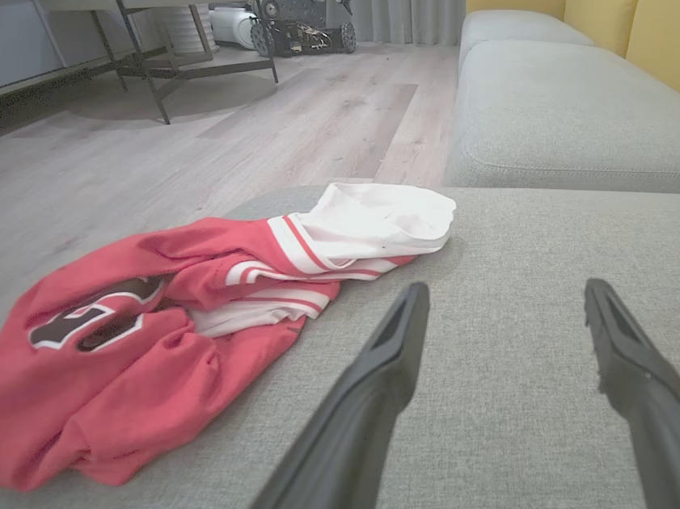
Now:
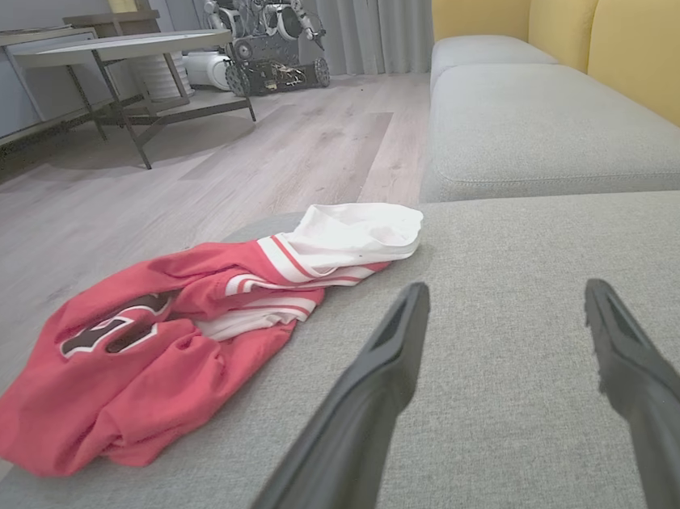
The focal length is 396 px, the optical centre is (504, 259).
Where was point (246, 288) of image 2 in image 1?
[250, 279]
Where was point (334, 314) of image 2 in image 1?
[349, 313]
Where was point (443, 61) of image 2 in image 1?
[474, 35]
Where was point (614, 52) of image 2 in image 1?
[658, 39]
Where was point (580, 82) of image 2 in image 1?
[620, 68]
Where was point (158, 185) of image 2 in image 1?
[175, 141]
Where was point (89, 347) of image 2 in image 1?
[57, 342]
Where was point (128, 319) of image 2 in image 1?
[108, 309]
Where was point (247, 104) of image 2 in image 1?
[271, 65]
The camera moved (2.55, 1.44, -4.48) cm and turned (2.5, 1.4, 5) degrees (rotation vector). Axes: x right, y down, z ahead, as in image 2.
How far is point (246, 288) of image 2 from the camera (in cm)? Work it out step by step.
Same point in image 1: (250, 279)
Lens distortion: small
Corrected for the turn = (250, 279) rotated by (-2.5, -1.4, -5) degrees = (239, 320)
Shift in y = 320 - 288 = 32 px
Pixels from centre = 320 - 259 = 61 px
Depth = (focal length * move down - pixels from centre * move ahead) / shift = (396 * 1.44 - 61 * (-4.48)) / 32 = (570.24 - (-273.28)) / 32 = 843.52 / 32 = 26.4 cm
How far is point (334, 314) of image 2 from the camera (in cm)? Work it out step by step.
Same point in image 1: (349, 313)
Lens distortion: small
Corrected for the turn = (349, 313) rotated by (-2.5, -1.4, -5) degrees = (343, 345)
Shift in y = 345 - 314 = 31 px
Pixels from centre = 345 - 259 = 86 px
Depth = (focal length * move down - pixels from centre * move ahead) / shift = (396 * 1.44 - 86 * (-4.48)) / 31 = (570.24 - (-385.28)) / 31 = 955.52 / 31 = 30.8 cm
